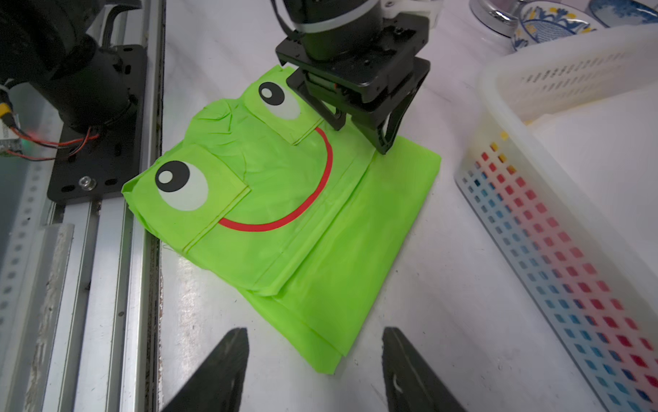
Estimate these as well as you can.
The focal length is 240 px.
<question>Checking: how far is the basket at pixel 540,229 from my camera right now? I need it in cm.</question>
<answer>19.0 centimeters</answer>
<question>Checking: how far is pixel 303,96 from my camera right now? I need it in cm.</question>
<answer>21.8 centimeters</answer>
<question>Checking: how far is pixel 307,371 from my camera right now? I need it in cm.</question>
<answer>18.4 centimeters</answer>
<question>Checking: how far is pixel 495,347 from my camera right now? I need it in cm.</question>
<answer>21.0 centimeters</answer>
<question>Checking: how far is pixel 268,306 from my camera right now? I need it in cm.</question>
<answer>19.5 centimeters</answer>
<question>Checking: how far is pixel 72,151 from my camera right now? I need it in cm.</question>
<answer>22.0 centimeters</answer>
